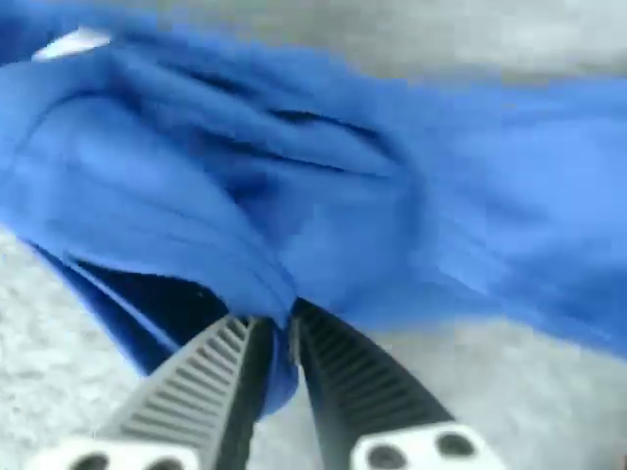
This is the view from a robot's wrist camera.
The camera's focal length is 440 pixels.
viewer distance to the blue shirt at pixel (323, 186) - 18 cm
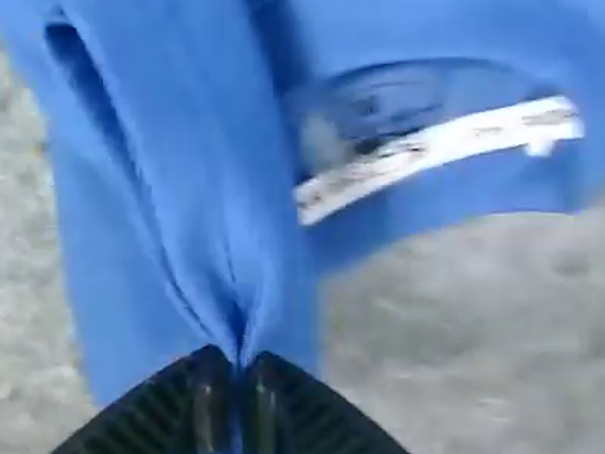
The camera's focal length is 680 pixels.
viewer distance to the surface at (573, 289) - 19 cm
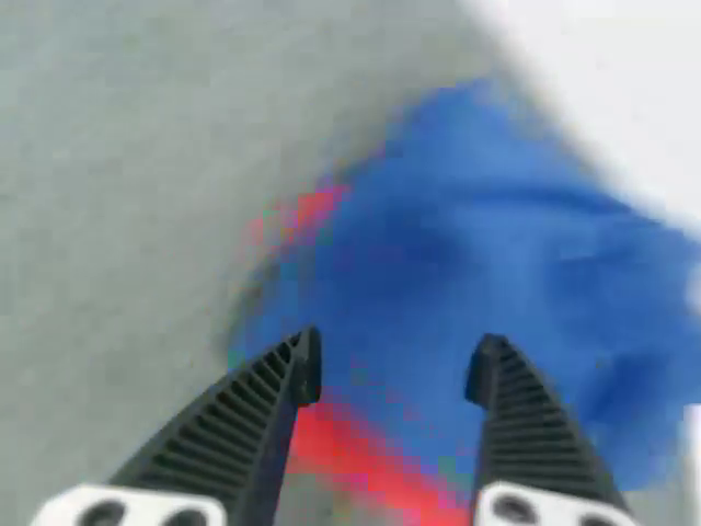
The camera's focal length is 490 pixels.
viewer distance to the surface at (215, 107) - 35 cm
